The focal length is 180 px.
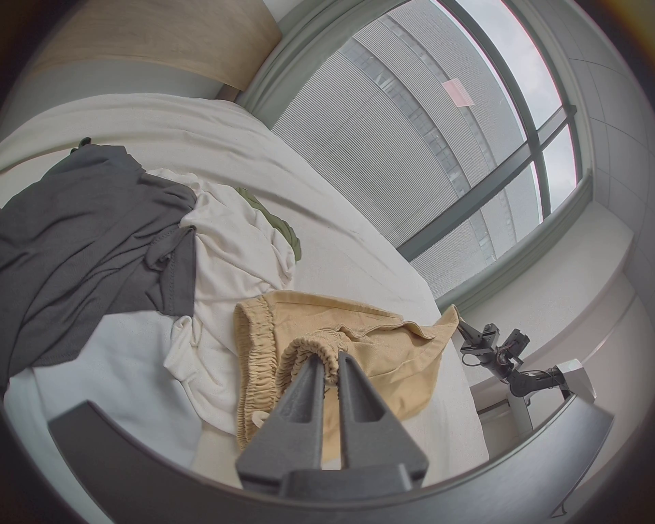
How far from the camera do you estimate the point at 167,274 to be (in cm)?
12.3

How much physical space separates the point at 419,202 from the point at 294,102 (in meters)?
1.093

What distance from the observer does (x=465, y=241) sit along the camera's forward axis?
127.9 centimetres

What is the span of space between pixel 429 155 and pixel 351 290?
3.868 feet

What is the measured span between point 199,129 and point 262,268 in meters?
0.451

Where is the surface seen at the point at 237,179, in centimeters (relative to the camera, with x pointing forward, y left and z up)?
(32.0, 18.5, 17.2)

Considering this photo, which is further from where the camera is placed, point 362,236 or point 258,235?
point 362,236

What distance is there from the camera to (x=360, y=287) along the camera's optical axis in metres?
0.448

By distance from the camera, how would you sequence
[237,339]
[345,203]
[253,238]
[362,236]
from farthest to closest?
1. [345,203]
2. [362,236]
3. [253,238]
4. [237,339]

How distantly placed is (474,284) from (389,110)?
1672 mm

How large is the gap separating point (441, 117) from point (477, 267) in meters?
1.395

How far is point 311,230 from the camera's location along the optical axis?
17.22 inches

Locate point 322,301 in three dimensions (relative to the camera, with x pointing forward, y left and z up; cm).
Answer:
(24.7, 0.6, -5.6)

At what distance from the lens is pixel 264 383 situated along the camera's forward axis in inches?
4.37

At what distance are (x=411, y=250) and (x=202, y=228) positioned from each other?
1.451 meters

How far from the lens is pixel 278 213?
1.234 feet

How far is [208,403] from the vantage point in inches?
4.00

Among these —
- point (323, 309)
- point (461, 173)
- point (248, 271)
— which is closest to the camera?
point (248, 271)

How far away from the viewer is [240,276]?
0.543 ft

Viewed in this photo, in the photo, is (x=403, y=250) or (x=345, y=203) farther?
(x=403, y=250)

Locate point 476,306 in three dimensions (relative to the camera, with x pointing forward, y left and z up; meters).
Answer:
(1.524, -1.610, -0.478)

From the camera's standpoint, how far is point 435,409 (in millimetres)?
338

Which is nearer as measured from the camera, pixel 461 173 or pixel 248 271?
pixel 248 271
